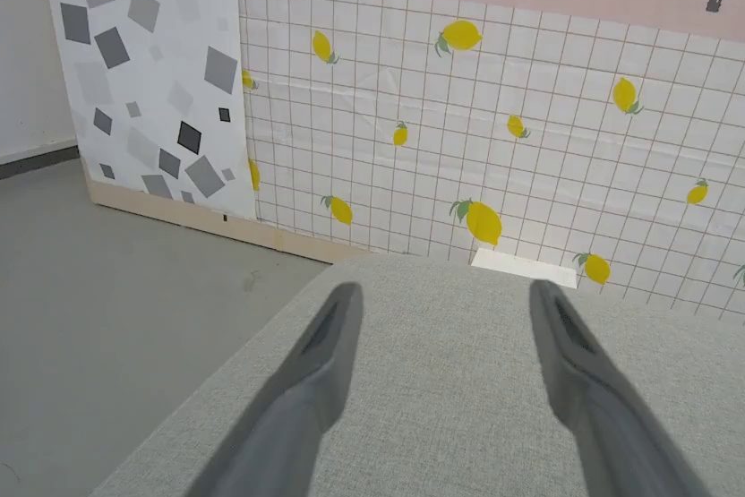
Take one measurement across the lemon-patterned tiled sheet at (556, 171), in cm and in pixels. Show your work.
Physical size ≈ 46.7 cm
Edges: (539, 259), (588, 19)
Size in pixels = √((588 − 539)² + (259 − 19)²) = 245 px
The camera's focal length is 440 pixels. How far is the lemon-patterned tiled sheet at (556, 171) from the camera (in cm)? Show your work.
Depth = focal length × physical size / size in pixels = 440 × 46.7 / 245 = 83.9 cm
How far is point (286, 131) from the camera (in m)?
1.003
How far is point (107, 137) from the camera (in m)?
1.156
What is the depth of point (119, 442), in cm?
65.1
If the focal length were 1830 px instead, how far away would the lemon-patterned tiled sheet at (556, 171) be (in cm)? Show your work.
Depth = focal length × physical size / size in pixels = 1830 × 46.7 / 245 = 348.8 cm
